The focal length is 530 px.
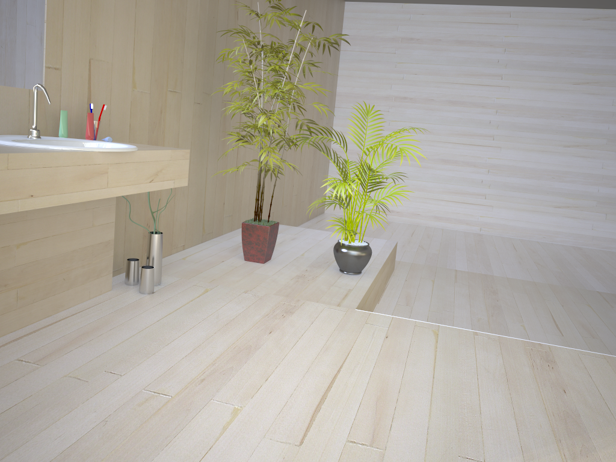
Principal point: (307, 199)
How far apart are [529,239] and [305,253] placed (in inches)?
171

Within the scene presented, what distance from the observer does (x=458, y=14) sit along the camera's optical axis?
7.11 meters

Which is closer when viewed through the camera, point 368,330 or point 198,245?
point 368,330

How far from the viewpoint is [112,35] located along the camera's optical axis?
2.73m

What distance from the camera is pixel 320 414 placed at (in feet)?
5.75

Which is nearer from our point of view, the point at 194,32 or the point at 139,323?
the point at 139,323

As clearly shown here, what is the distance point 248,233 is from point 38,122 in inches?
61.9

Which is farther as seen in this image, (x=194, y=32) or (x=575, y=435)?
(x=194, y=32)

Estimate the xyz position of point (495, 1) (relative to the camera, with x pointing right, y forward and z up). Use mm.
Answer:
(2383, 6771, 2512)

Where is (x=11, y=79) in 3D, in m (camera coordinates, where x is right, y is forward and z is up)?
(-1.21, 2.17, 0.49)

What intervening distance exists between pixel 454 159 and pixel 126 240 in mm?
5283

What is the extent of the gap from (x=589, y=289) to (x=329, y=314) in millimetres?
3230

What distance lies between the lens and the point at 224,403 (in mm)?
1763

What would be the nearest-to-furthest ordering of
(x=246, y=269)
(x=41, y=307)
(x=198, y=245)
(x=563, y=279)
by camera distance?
(x=41, y=307) → (x=246, y=269) → (x=198, y=245) → (x=563, y=279)

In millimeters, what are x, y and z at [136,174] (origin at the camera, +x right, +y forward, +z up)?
(-697, 2170, 99)

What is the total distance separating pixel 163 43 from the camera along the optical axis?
3195mm

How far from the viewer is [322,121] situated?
279 inches

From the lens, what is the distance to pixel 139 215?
318cm

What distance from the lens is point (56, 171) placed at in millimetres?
1728

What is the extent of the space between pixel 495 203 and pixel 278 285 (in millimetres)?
4925

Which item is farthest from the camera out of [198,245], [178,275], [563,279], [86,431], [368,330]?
[563,279]

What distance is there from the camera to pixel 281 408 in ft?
5.81

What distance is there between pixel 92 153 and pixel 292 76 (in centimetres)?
398
